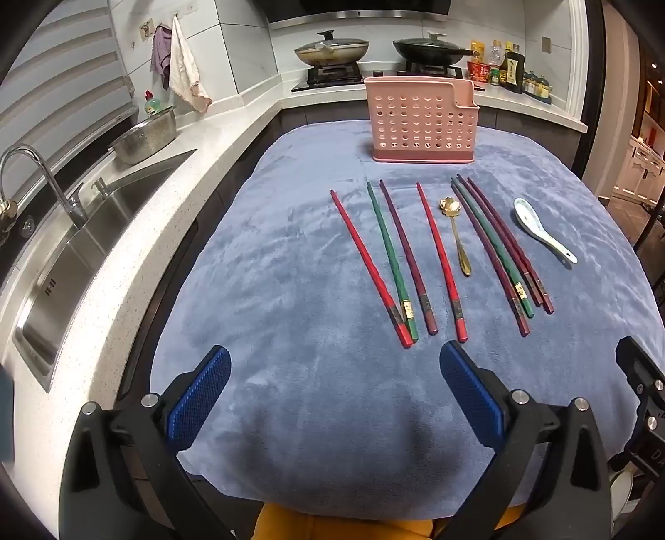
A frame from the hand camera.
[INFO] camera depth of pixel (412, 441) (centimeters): 15.0
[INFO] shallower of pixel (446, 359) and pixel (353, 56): pixel (446, 359)
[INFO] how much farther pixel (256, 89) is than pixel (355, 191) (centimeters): 45.3
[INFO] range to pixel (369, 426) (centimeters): 16.3
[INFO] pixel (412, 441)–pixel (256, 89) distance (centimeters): 113.0
